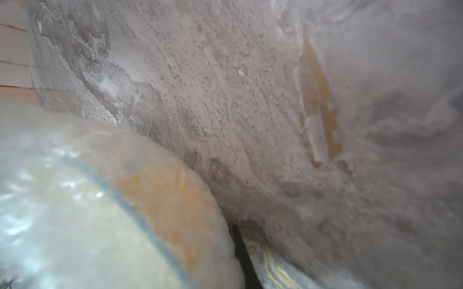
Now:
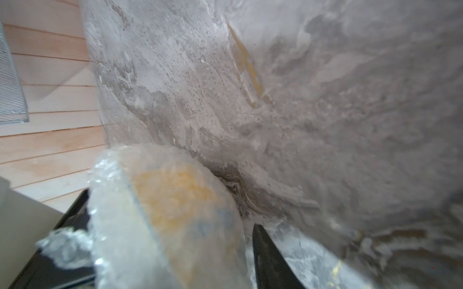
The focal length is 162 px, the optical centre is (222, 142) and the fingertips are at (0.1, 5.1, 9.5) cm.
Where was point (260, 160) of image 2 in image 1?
[306, 232]
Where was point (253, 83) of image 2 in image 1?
[326, 138]
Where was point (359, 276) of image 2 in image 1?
out of view
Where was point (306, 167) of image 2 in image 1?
[380, 268]
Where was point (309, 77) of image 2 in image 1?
[431, 167]
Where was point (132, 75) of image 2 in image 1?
[101, 43]
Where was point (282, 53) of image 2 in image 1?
[394, 117]
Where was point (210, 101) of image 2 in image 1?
[239, 132]
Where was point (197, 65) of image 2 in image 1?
[230, 75]
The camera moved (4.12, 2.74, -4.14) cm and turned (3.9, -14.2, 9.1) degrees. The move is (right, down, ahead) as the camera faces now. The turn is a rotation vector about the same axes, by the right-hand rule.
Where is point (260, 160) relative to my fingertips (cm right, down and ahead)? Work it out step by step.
Same point in image 1: (306, 232)
Lens distortion: small
With the camera's turn undone = (306, 232) rotated by (-3.9, 14.2, -9.1) degrees = (391, 246)
Shift in x = 391 - 260 = 131 px
Pixels from centre = 391 - 222 = 169 px
Depth = (focal length × move right - pixels from centre × move ahead) / shift = (162 × 4.12 - 169 × (-4.14)) / 131 = (667.44 - (-699.66)) / 131 = 1367.1 / 131 = 10.4 cm
Right of the camera = (x - centre x) × depth / focal length = (260 - 222) × 10.4 / 162 = 2.4 cm
Down from the camera = (y - centre y) × depth / focal length = (160 - 142) × 10.4 / 162 = 1.2 cm
Offset = (right, down, depth) - fingertips = (2.4, 1.2, 10.4) - (0.1, 5.1, 9.5) = (2.3, -3.9, 0.9) cm
Between the fingers? no
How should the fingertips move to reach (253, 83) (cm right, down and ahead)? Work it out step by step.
Same point in image 1: (326, 138)
Lens distortion: small
With the camera's turn undone = (326, 138) rotated by (-3.9, 14.2, -9.1) degrees = (393, 126)
Shift in x = 393 - 253 = 140 px
Pixels from centre = 393 - 222 = 171 px
Depth = (focal length × move right - pixels from centre × move ahead) / shift = (162 × 4.12 - 171 × (-4.14)) / 140 = (667.44 - (-707.94)) / 140 = 1375.38 / 140 = 9.8 cm
Right of the camera ≈ 1.9 cm
Down from the camera ≈ -3.3 cm
Offset = (right, down, depth) - fingertips = (1.9, -3.3, 9.8) - (0.1, 5.1, 9.5) = (1.8, -8.4, 0.3) cm
Between the fingers? no
